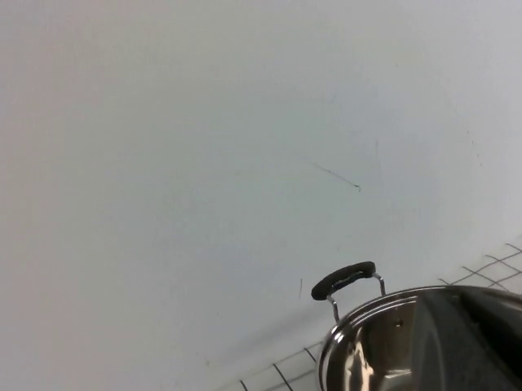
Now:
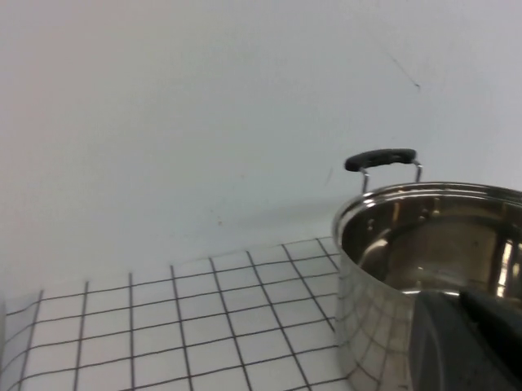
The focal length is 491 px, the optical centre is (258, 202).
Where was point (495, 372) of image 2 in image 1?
on the gripper
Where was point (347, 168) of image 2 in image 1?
[315, 298]
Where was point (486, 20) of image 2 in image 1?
[406, 119]
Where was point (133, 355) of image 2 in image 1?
out of view
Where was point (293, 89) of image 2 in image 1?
[247, 224]
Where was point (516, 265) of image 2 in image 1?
hidden
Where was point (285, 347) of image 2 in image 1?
out of view
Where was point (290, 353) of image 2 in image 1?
out of view
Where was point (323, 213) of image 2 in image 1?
[304, 321]
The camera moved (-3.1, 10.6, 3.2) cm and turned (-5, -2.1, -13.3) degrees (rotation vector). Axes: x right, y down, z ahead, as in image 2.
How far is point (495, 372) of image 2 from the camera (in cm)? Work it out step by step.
Same point in image 1: it moves with the camera, so can't triangulate
Depth by eye ≈ 7.7 cm
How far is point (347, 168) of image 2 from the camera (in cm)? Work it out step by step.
Same point in image 1: (315, 298)
Lens distortion: small
With the camera's turn undone = (315, 298) rotated by (5, 2.1, 13.3) degrees = (314, 267)
Disparity in y = 267 - 168 = 99 px
Pixels from centre = 267 - 202 = 65 px
Depth = (focal length * move down - pixels from centre * move ahead) / disparity = (491 * 10.6 - 65 * 3.2) / 99 = (5204.6 - 208) / 99 = 4996.6 / 99 = 50.5 cm
